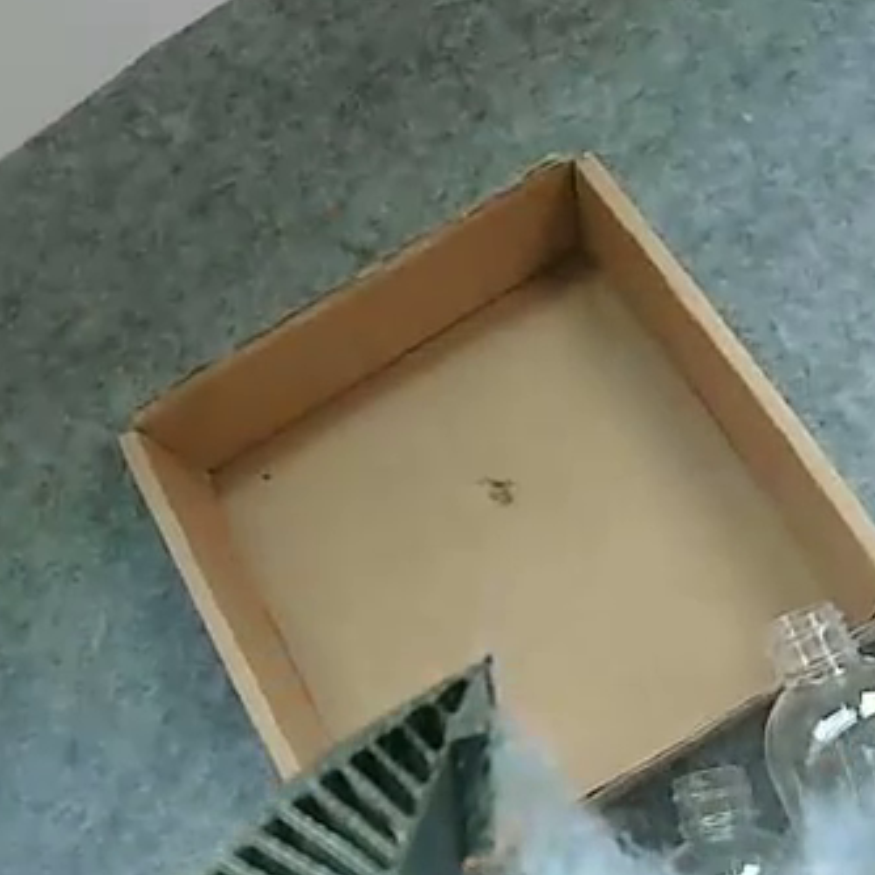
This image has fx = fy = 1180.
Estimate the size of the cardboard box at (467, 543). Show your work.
Physical size: about 15.4 cm
Edge pixels: (234, 686), (757, 367)
Apparent size = sqrt((757 - 234)^2 + (686 - 367)^2) = 613 px
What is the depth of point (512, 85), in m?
0.391
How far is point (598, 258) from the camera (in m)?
0.354
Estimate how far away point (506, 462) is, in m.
0.346
